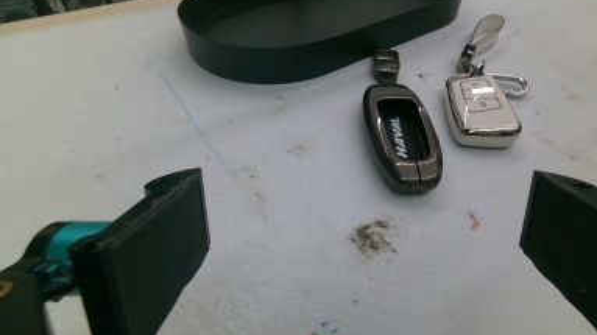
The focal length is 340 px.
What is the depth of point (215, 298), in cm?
14.5
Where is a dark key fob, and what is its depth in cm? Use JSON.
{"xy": [399, 128], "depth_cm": 20.3}
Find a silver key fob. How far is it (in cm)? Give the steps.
Pixel: (485, 125)
Edges: (448, 111), (513, 111)
Apparent span = 513 - 448 = 65 px
Real span ≈ 4.0 cm
Depth = focal length * real span / apparent span = 340 * 4.0 / 65 = 20.9 cm
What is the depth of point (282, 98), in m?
0.24
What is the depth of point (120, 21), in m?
0.32
